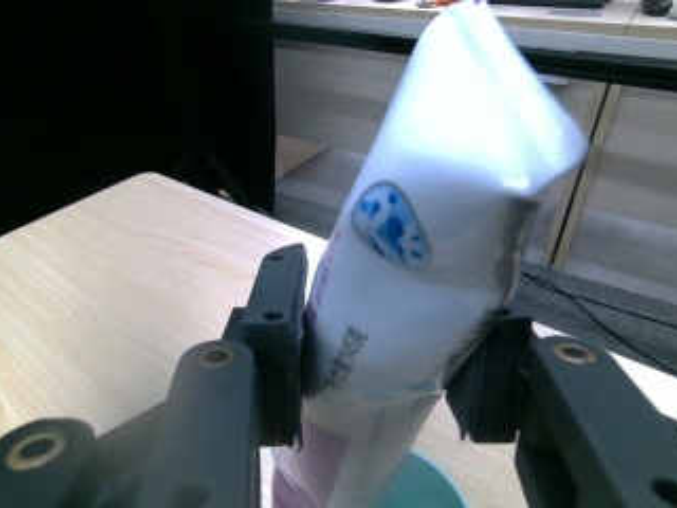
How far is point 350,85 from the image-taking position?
159.8 centimetres

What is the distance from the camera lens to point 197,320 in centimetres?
44.8

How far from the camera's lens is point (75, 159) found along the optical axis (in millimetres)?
1157

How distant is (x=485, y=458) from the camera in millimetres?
328

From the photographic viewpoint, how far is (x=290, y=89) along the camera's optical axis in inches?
68.69

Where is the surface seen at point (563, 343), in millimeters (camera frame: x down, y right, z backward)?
(15, 37, -76)

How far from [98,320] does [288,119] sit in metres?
1.499

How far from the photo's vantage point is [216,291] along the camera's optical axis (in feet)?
1.583

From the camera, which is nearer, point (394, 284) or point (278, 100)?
point (394, 284)

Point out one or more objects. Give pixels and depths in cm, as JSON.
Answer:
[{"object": "toothpaste tube", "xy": [428, 255], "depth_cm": 6.6}]

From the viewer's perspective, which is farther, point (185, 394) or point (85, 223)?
point (85, 223)

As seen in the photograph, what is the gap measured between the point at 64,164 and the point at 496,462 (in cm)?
120.6

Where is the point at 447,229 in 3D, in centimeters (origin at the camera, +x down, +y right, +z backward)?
(-0.3, 1.5, -6.3)

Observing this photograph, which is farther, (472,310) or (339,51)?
(339,51)

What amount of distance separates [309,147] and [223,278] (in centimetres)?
182.4

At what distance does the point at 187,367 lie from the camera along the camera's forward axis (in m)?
0.068

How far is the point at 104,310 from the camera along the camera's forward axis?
463mm

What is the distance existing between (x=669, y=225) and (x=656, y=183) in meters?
0.136
